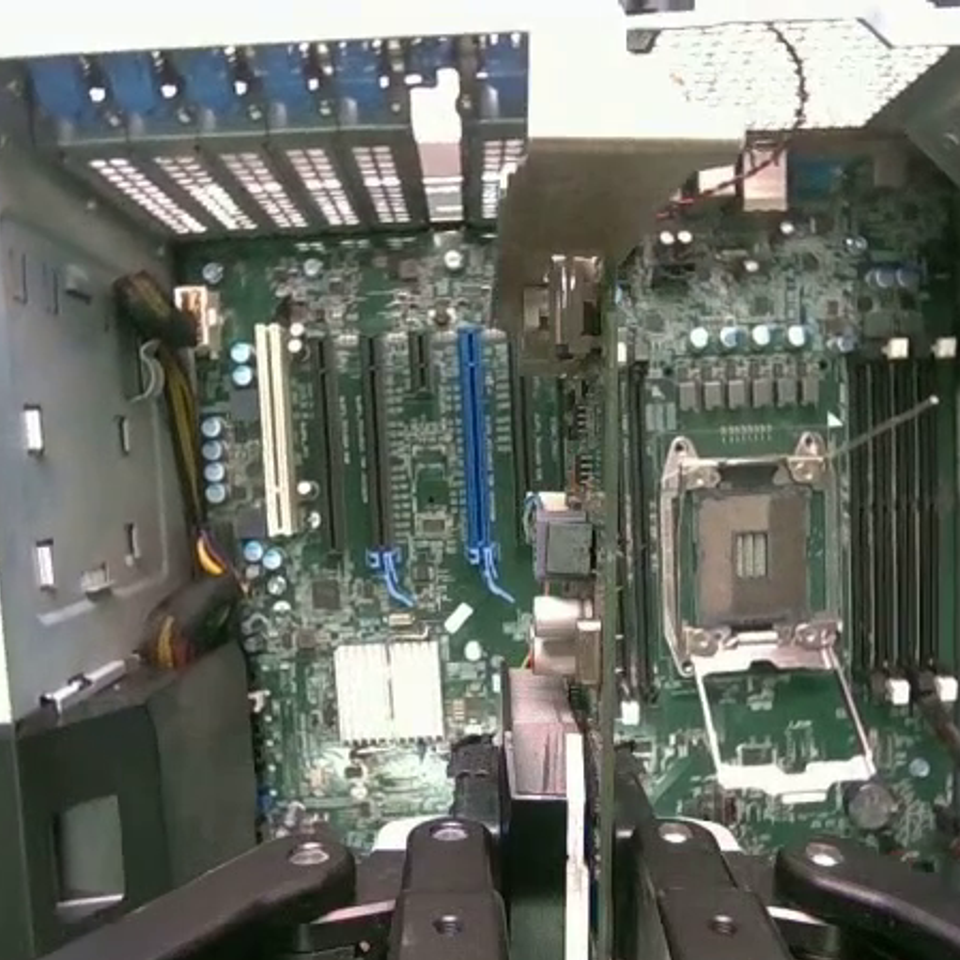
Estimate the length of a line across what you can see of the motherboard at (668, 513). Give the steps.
True span ≈ 31.7 cm
Edge pixels: (212, 517), (950, 511)
Span in pixels = sqrt((950 - 212)^2 + (517 - 511)^2) = 738 px
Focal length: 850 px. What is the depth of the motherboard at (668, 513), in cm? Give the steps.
Depth = focal length * true span / span in pixels = 850 * 31.7 / 738 = 36.5 cm
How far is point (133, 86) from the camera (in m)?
0.228
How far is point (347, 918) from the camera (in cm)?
9.6
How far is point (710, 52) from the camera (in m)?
0.244
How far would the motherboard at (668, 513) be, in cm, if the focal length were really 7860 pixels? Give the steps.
Depth = focal length * true span / span in pixels = 7860 * 31.7 / 738 = 337.6 cm
